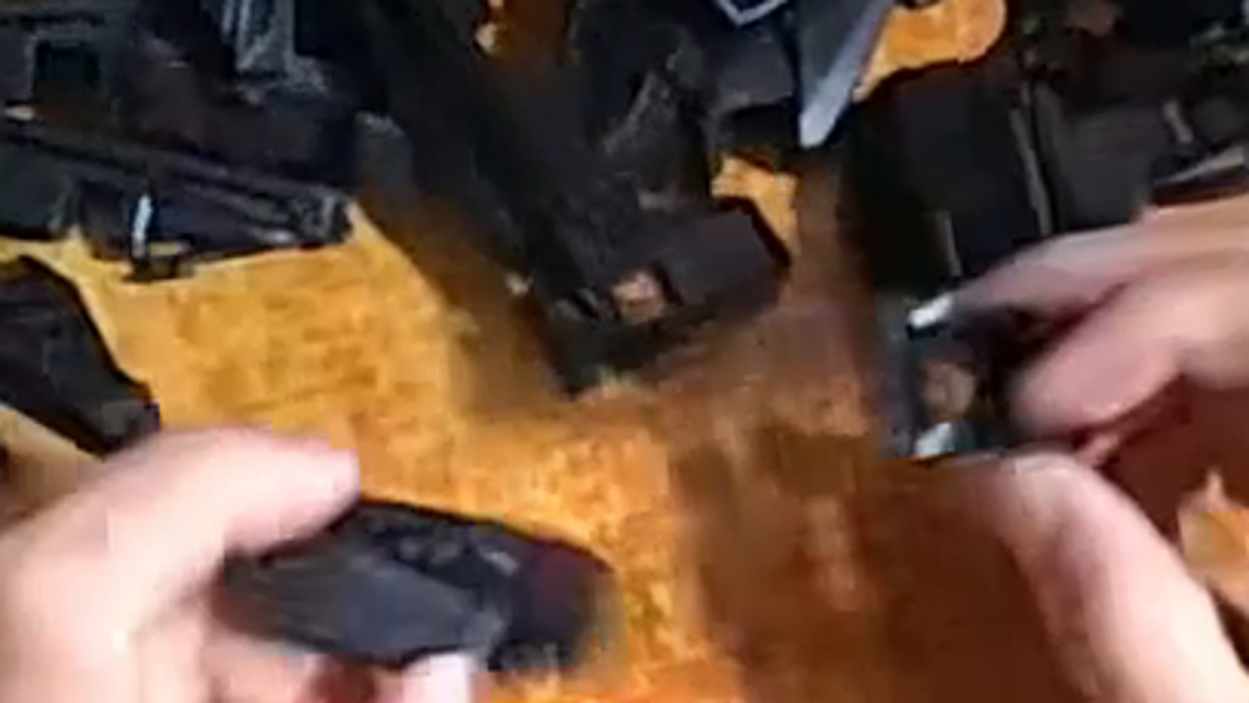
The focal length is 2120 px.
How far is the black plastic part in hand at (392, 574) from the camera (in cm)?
27.2
